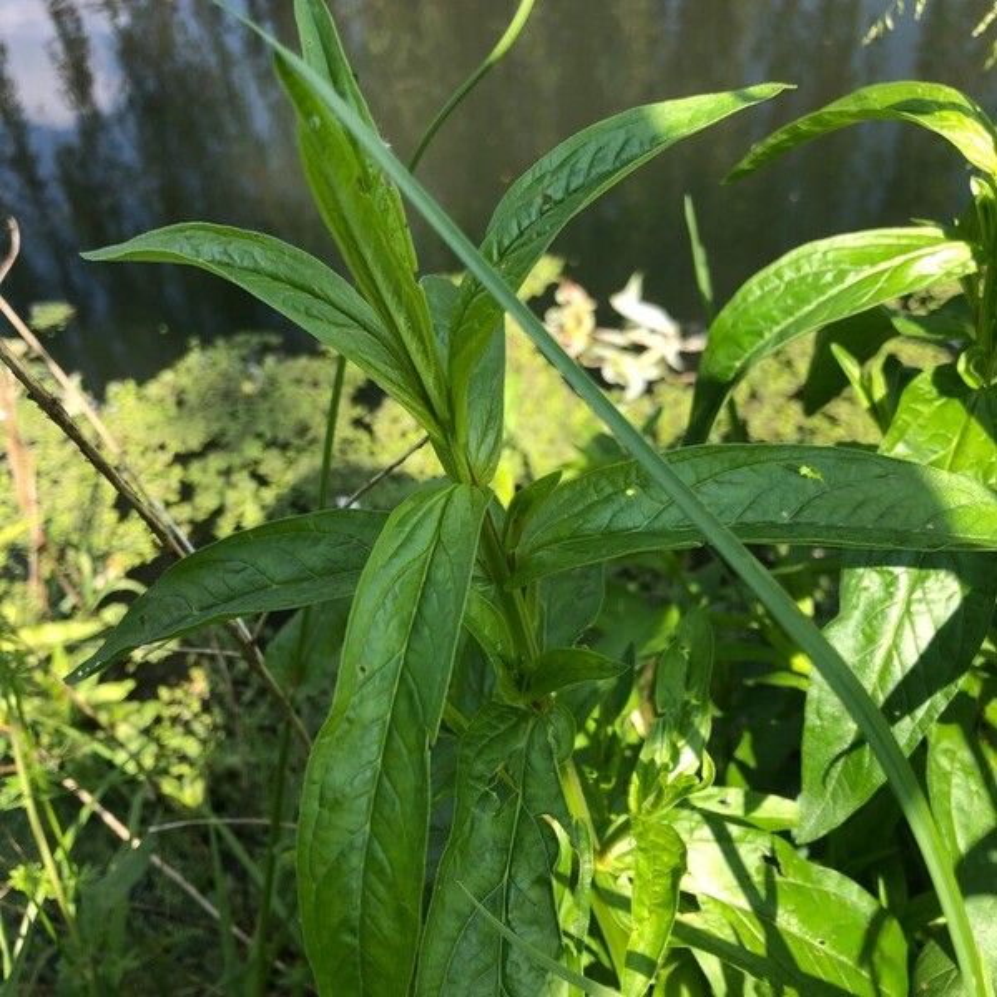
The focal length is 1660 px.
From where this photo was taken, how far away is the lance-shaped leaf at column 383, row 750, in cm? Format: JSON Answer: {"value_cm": 30.8}
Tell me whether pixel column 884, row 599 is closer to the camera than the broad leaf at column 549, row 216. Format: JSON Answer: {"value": false}
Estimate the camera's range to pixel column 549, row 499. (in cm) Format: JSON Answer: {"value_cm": 36.1}
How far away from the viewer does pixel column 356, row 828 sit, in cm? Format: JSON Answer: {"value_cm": 30.7}
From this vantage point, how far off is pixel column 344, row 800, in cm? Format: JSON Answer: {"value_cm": 30.9}
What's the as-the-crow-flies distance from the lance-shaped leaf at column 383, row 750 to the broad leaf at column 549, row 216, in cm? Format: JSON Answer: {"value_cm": 11.1}
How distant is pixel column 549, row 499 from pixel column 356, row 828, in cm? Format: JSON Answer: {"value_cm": 8.9}
